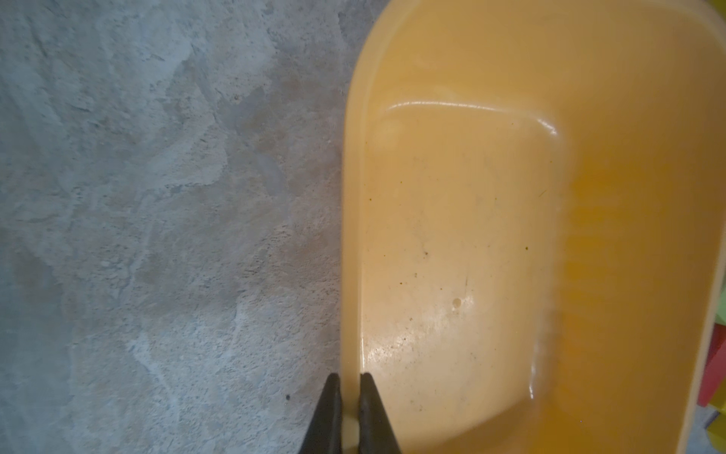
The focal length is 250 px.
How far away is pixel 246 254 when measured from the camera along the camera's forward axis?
0.128m

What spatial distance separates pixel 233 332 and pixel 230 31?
0.439 feet

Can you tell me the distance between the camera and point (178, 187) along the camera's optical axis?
118 mm

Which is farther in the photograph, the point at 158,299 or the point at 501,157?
the point at 501,157

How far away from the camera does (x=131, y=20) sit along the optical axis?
10.6 cm

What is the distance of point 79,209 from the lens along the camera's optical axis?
11.1cm

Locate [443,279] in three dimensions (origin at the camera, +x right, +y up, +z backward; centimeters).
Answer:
(5.2, -2.3, -14.6)

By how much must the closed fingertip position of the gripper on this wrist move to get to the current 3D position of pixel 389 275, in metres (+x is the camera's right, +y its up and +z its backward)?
(0.020, 0.030, -0.045)

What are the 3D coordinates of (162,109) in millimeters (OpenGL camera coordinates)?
(-84, 53, -112)

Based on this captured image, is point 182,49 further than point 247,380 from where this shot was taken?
No

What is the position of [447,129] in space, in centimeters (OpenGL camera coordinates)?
(5.0, 5.3, -13.4)

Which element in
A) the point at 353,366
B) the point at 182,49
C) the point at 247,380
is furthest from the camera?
the point at 247,380

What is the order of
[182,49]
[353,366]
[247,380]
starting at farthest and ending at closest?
[247,380] > [182,49] > [353,366]

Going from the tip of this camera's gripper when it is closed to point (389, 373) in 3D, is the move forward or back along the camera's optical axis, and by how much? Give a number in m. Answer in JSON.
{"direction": "forward", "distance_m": 0.049}

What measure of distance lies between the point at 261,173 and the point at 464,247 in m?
0.117

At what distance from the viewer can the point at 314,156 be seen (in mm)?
129

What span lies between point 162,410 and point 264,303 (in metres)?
0.071

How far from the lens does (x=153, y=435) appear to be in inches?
5.10

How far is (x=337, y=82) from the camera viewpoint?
12.6 centimetres

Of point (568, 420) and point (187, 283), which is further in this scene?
point (568, 420)

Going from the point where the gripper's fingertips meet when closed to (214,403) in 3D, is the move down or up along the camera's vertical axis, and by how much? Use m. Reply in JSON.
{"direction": "down", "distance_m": 0.032}

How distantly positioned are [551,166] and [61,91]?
0.241m

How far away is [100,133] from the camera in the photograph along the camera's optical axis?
10.9 centimetres

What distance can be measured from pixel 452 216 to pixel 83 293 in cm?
18.3

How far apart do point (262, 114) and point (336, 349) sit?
0.122 meters

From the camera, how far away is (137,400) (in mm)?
126

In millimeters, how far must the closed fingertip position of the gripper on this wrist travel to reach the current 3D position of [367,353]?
48
